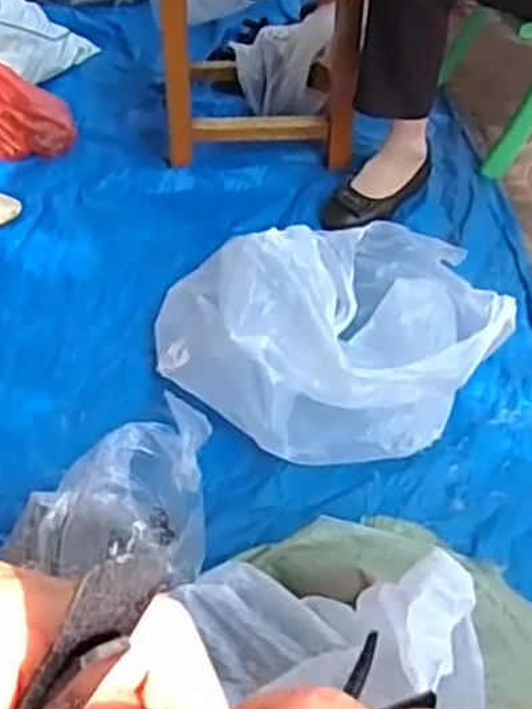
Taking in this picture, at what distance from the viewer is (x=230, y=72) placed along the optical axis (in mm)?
1481

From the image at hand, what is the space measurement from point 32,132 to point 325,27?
53.7cm

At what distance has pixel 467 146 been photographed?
1482 mm

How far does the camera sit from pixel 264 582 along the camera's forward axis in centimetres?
78.2

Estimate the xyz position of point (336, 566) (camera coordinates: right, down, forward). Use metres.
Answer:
(0.069, 0.209, 0.846)

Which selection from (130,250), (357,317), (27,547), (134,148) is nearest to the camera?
(27,547)

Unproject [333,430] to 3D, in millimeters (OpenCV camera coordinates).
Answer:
(80, 91, 1007)

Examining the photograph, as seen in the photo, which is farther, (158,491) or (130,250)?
(130,250)

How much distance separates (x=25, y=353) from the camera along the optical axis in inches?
45.79

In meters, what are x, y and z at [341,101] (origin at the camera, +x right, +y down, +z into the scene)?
(0.125, -0.418, 1.353)

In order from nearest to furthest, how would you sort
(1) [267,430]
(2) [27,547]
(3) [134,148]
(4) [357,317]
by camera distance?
(2) [27,547], (1) [267,430], (4) [357,317], (3) [134,148]

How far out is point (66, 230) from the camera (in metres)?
1.321

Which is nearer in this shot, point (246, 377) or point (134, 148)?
point (246, 377)

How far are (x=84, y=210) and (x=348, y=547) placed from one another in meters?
0.765

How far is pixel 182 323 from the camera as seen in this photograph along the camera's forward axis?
1098mm

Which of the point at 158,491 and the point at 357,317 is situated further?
the point at 357,317

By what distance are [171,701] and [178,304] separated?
950mm

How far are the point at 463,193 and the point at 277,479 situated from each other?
64.2 centimetres

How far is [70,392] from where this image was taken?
1.111m

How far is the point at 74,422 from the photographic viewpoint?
106.3 cm

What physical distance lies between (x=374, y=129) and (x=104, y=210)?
0.515 meters

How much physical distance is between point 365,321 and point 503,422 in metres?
0.219

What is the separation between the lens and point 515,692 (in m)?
0.710
